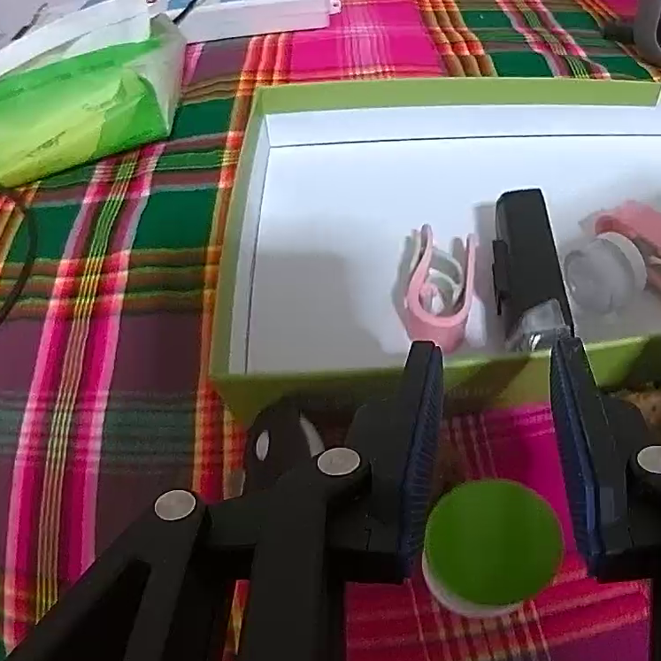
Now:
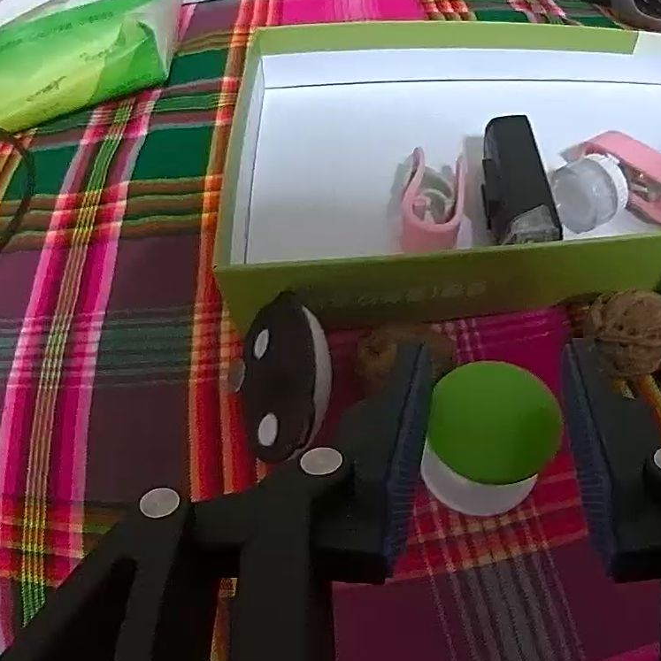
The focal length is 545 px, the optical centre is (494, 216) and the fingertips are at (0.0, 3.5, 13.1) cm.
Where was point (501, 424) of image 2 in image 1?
[502, 539]
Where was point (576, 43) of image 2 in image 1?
[595, 97]
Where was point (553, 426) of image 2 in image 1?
[554, 546]
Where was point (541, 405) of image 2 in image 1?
[543, 521]
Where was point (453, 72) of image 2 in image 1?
[466, 129]
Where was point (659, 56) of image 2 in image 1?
out of view
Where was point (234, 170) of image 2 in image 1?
[232, 256]
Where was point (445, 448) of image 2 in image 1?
[446, 562]
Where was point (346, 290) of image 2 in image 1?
[348, 395]
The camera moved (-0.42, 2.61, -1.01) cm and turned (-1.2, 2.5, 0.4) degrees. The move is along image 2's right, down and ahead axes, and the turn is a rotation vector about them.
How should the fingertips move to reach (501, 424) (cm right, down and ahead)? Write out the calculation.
Match in image 1: (502, 539)
Lens distortion: too large to triangulate
Depth ≈ 12.4 cm
Right of the camera ≈ 0.2 cm
Down from the camera ≈ 5.0 cm
From the fingertips = (right, down, depth) − fingertips = (0.2, 5.0, 12.4) − (0.0, 3.5, 13.1) = (0.2, 1.5, -0.7) cm
Between the fingers? maybe
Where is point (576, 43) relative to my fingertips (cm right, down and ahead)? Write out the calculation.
Match in image 1: (595, 97)
Lens distortion: too large to triangulate
Depth ≈ 28.2 cm
Right of the camera ≈ 4.4 cm
Down from the camera ≈ -9.3 cm
From the fingertips = (right, down, depth) − fingertips = (4.4, -9.3, 28.2) − (0.0, 3.5, 13.1) = (4.4, -12.8, 15.1) cm
Between the fingers? no
